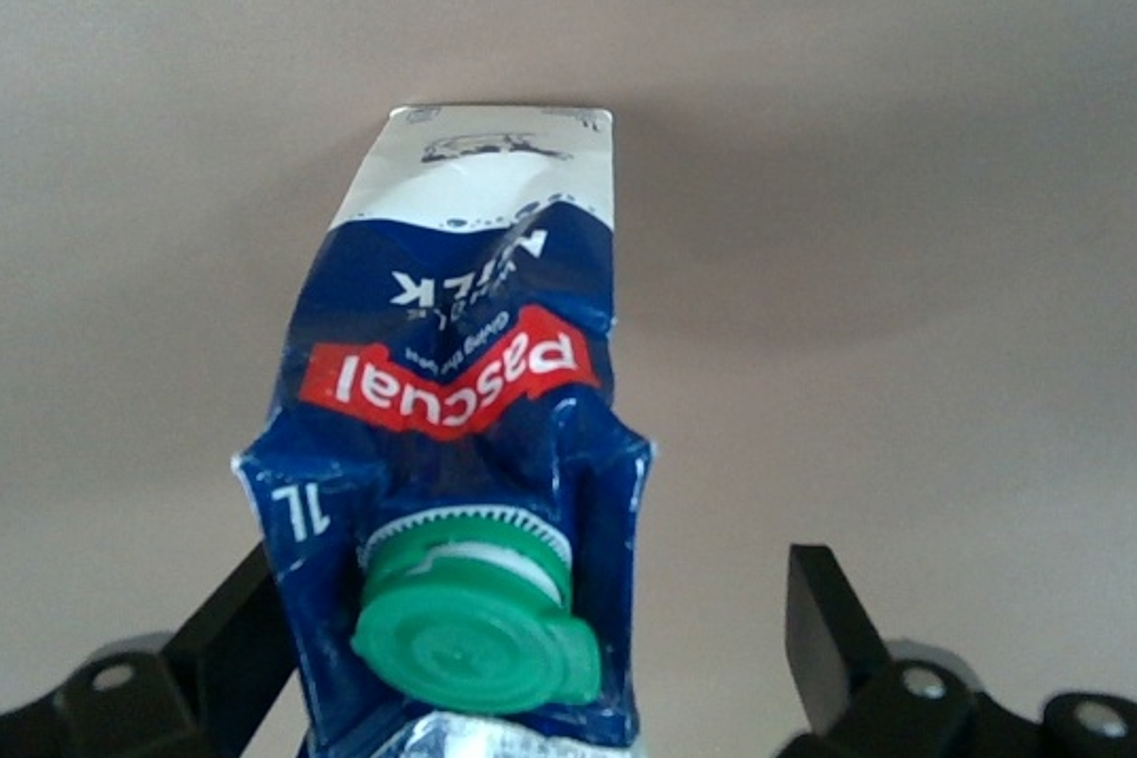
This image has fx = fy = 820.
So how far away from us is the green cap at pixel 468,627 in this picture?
It's 110mm away.

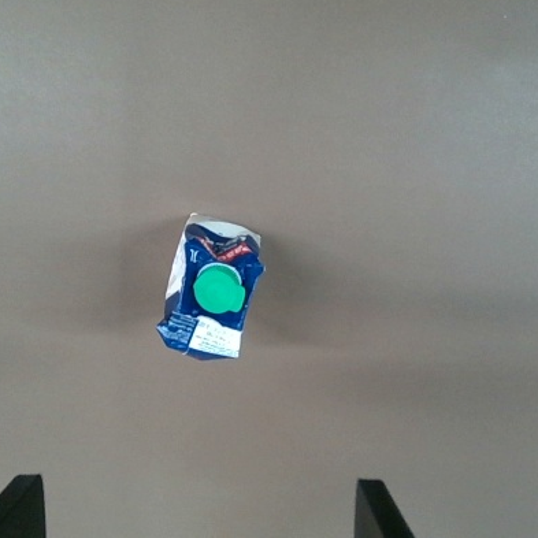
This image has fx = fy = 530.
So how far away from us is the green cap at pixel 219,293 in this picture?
It's 362mm away.

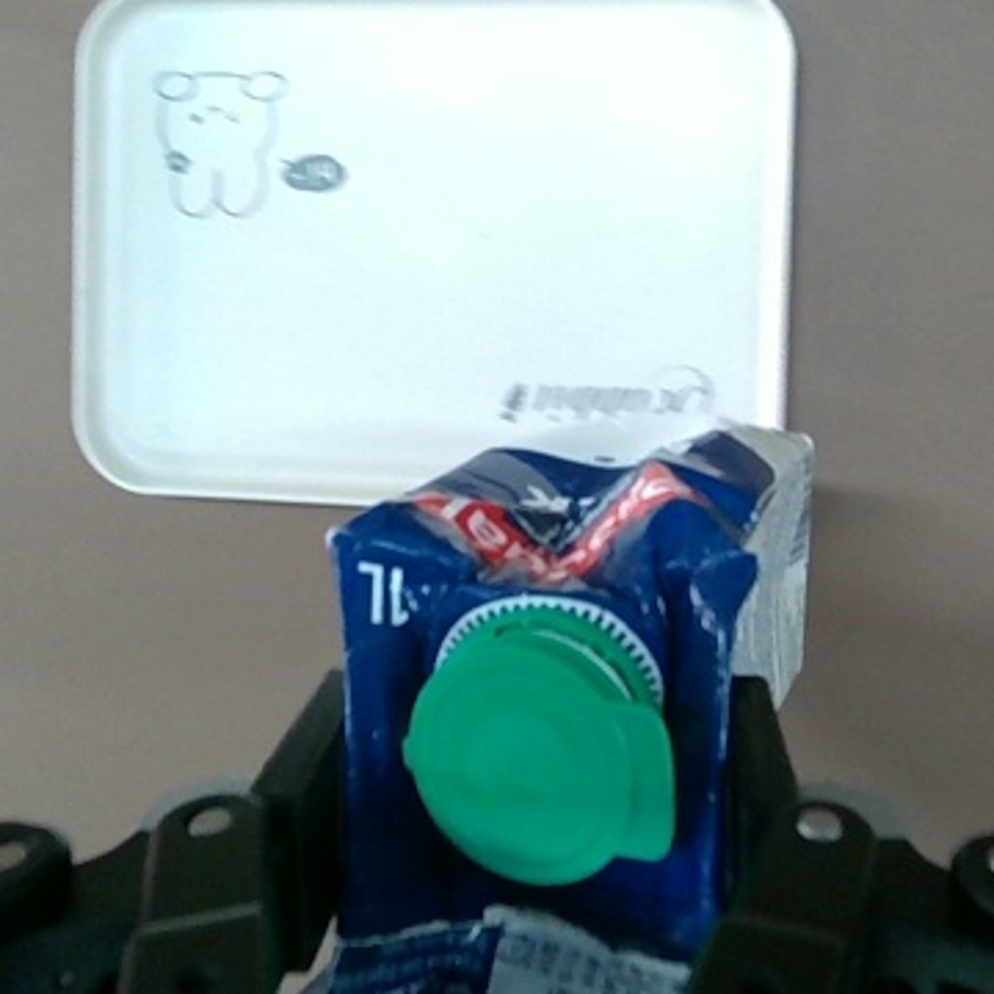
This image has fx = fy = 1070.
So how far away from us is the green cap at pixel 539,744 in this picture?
It's 120mm away.

